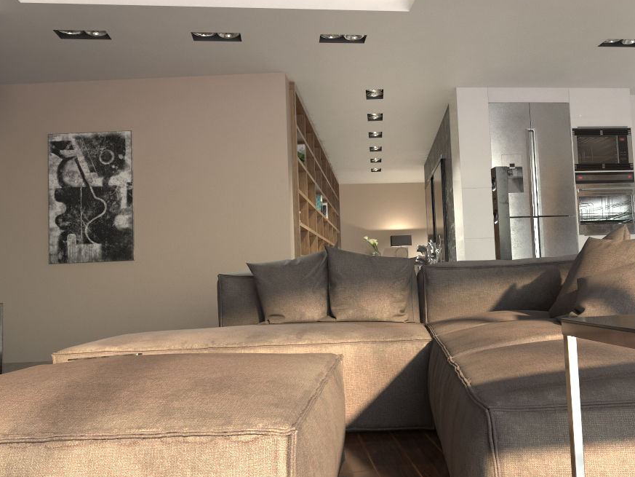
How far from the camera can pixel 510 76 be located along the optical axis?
6.05m

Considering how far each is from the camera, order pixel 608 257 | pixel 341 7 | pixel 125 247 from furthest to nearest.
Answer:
pixel 125 247 > pixel 341 7 > pixel 608 257

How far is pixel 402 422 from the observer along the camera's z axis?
2.54 meters

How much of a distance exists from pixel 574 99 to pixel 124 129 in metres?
4.47

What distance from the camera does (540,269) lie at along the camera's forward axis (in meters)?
3.21

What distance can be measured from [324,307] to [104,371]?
1.64m

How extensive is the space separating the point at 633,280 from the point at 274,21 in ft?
11.4

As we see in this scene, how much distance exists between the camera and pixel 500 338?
196 cm

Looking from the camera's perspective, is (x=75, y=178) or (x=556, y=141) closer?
(x=75, y=178)

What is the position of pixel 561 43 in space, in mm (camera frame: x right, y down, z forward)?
(2032, -1628, 5157)

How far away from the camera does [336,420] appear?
170 cm

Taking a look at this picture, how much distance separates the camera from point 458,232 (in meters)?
6.66

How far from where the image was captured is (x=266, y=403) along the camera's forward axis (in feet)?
4.27

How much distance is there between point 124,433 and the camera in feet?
3.87

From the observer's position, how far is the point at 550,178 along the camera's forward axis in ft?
20.9

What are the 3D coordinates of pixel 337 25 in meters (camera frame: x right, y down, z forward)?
(0.15, -1.59, 4.75)

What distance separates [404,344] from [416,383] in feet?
0.52

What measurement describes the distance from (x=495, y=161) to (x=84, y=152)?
391 cm

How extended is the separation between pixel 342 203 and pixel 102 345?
1039 cm

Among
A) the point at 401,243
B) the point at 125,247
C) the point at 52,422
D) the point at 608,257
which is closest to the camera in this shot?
the point at 52,422

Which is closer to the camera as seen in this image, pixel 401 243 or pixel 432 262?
pixel 432 262

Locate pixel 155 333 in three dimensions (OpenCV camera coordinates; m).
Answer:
(-0.72, 0.43, 2.97)

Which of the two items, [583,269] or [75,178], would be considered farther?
[75,178]
